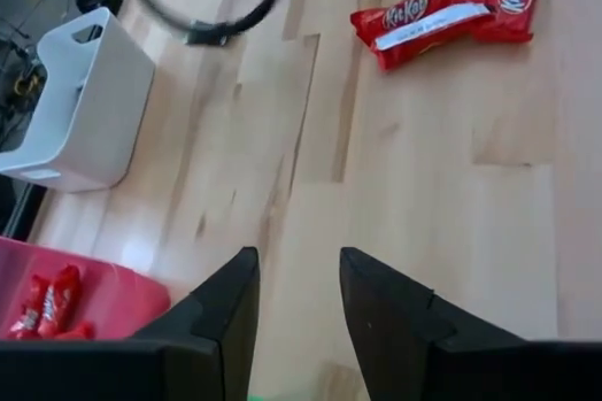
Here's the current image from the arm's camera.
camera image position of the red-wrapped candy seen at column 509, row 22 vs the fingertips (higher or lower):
higher
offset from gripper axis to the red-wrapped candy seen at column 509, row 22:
right 15.8 cm / up 8.2 cm
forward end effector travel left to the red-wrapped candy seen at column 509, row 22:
18.5 cm
